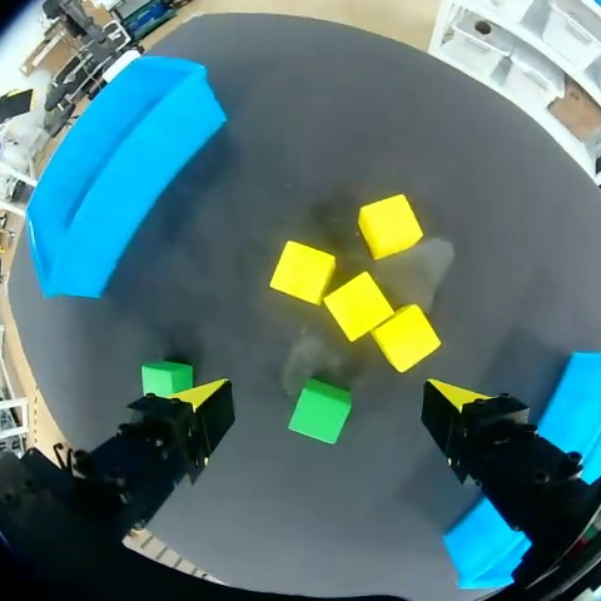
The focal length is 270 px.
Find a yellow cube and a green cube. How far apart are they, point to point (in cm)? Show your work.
Yellow cube: pixel (358, 306), depth ≈ 14.7 cm
Green cube: pixel (324, 406), depth ≈ 13.5 cm
Difference across the image ≈ 5.7 cm
Depth difference = 14.7 - 13.5 = 1.2 cm
Straight-line distance = sqrt(difference across the image^2 + depth difference^2) = sqrt(5.7^2 + 1.2^2) = 5.8 cm
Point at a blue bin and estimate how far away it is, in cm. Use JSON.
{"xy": [155, 115], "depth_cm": 12.6}
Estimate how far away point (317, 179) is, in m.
0.185
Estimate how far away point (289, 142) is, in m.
0.190
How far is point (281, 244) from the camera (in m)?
0.181
